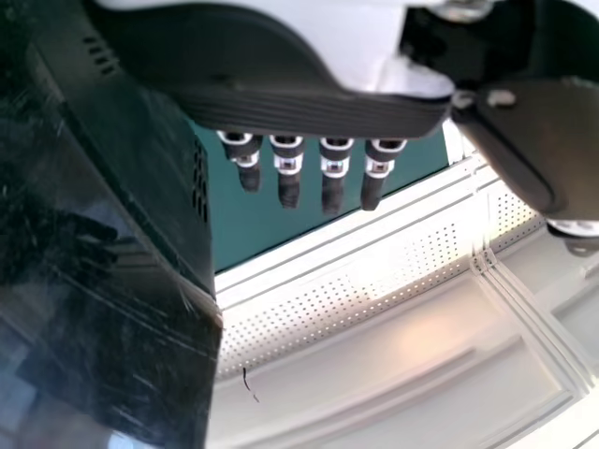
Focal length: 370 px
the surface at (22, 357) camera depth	8.7 centimeters
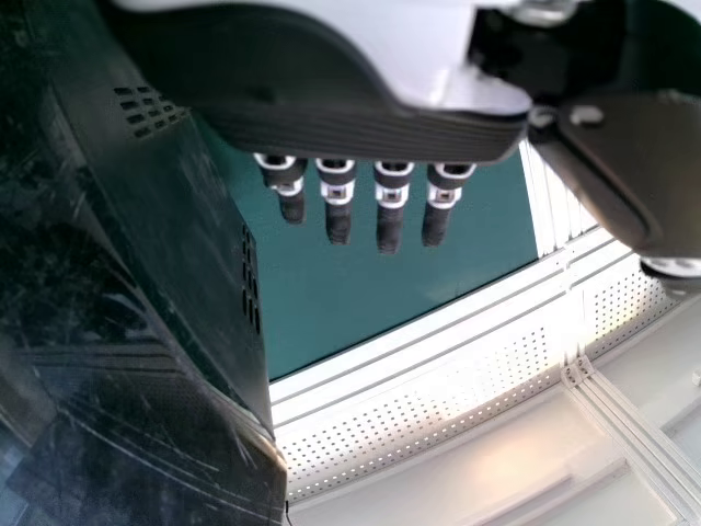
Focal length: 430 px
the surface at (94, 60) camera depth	15.0 centimeters
